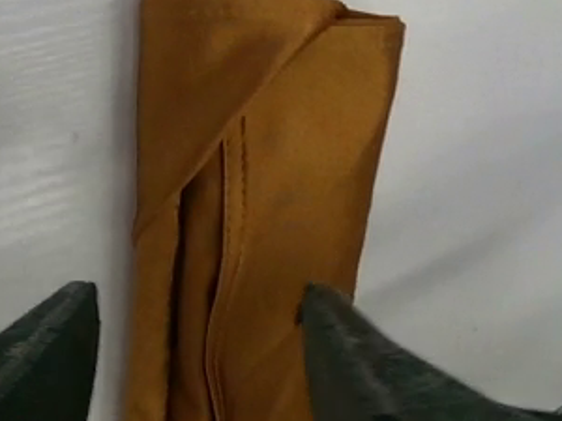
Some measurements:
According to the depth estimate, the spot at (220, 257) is 220 millimetres from the camera.
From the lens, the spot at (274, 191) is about 225 millimetres away.
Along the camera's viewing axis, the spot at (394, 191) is 294 millimetres out.
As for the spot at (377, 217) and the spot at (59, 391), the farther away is the spot at (377, 217).
